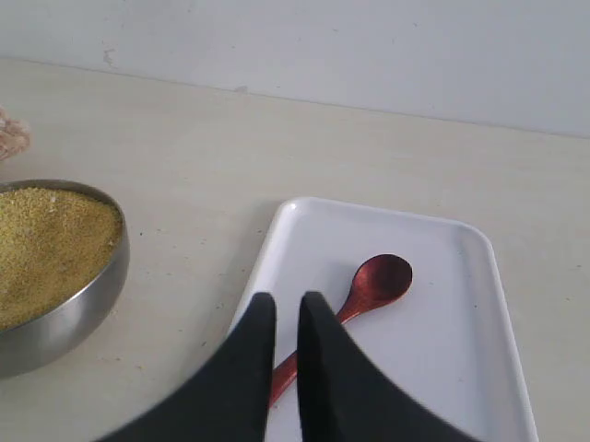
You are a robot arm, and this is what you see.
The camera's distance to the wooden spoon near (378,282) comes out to 35.9 cm.
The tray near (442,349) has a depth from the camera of 32.9 cm.
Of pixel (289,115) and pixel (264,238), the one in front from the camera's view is pixel (264,238).
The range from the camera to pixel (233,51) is 65.6 cm.
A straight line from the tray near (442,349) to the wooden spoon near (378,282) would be 6.6 cm long.
